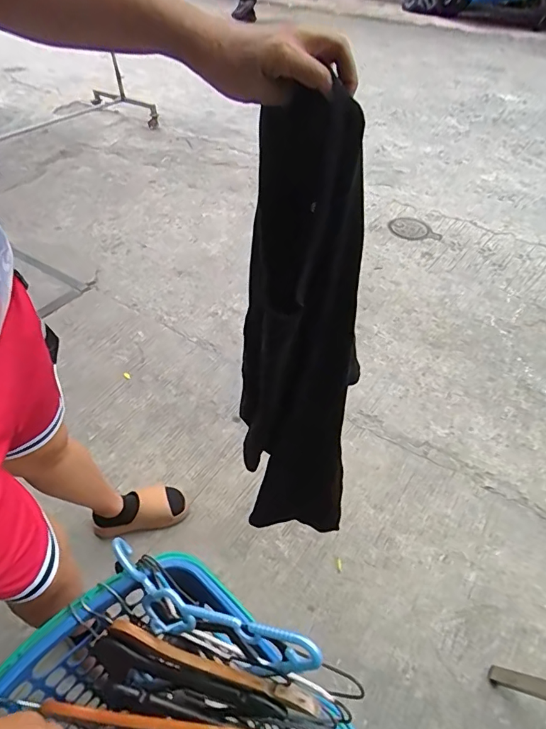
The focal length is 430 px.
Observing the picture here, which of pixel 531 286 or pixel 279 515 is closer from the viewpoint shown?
pixel 279 515

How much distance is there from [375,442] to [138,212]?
4.781ft

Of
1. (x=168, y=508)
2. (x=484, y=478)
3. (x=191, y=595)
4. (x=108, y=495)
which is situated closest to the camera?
(x=191, y=595)

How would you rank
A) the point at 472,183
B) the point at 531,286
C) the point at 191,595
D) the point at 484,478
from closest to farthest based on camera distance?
the point at 191,595 < the point at 484,478 < the point at 531,286 < the point at 472,183

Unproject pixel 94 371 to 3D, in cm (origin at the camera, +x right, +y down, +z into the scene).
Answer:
(-56.9, 2.3, 137.5)

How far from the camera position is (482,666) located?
2.876ft

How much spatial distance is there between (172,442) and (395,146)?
219.6cm

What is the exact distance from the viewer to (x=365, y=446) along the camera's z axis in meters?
1.245

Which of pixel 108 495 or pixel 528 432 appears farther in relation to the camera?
pixel 528 432

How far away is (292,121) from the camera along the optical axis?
36.0cm

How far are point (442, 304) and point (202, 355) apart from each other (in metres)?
0.983

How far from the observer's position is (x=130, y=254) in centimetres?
178.1

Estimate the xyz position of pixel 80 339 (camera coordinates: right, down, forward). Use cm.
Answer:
(-64.6, -8.3, 144.7)

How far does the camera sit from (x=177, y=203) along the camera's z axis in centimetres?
198.2

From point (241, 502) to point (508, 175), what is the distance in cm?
234.6

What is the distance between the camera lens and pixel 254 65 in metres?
0.332

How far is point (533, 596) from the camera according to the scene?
3.169 feet

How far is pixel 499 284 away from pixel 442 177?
2.805 feet

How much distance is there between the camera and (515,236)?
2.088 metres

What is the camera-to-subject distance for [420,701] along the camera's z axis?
2.762 feet

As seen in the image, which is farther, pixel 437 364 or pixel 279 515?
pixel 437 364

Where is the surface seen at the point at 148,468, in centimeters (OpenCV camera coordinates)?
(-33.1, 27.6, 114.2)

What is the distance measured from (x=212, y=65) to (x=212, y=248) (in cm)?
152.8
